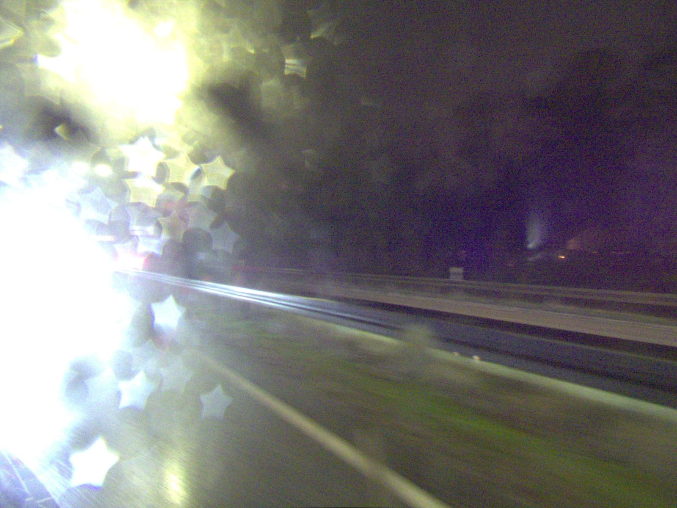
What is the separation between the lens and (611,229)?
26.1 m

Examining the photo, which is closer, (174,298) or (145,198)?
(174,298)

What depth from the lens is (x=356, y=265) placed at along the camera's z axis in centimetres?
2878

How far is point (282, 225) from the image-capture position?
153ft

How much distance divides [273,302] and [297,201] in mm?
38093

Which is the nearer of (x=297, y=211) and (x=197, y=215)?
(x=297, y=211)

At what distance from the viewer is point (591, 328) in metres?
9.58

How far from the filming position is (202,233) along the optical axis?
53871mm

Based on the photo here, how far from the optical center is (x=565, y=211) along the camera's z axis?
87.5 feet

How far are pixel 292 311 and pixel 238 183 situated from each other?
5177 cm

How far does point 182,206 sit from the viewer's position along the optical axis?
7829 cm

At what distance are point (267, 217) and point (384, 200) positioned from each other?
1769 inches

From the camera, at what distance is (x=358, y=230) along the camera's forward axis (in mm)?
29036

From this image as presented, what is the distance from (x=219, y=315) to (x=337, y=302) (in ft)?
14.7

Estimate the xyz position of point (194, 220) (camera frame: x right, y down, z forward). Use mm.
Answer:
(-19154, -4330, 56336)

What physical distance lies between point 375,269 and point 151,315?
18.6 meters

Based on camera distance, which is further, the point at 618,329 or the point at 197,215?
the point at 197,215

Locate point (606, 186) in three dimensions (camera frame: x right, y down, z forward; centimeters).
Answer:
(1672, -412, 2604)

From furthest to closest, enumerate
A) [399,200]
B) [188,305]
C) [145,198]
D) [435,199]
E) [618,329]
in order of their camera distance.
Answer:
[435,199], [399,200], [145,198], [188,305], [618,329]

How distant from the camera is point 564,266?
20362 mm

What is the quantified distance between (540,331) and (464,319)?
213 cm

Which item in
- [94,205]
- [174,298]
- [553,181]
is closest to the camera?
[174,298]

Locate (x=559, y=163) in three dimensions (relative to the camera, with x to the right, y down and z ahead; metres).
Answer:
(12.96, -5.16, 24.58)
